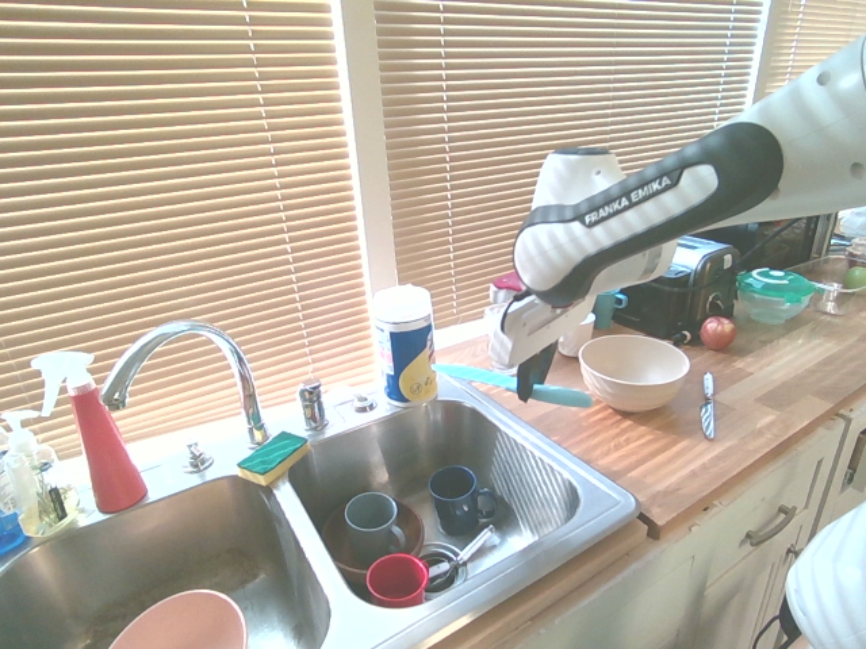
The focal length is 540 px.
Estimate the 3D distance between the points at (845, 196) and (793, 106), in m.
0.072
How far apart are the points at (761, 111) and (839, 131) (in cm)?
5.0
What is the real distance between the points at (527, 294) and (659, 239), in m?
0.230
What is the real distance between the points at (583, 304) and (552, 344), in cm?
7.0
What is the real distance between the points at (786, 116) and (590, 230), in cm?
15.7
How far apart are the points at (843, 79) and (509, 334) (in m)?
0.381
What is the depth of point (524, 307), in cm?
64.4
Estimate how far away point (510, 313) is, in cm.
63.4
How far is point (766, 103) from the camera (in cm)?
37.3
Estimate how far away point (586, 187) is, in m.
0.576
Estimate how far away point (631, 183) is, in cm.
43.2
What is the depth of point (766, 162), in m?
0.359
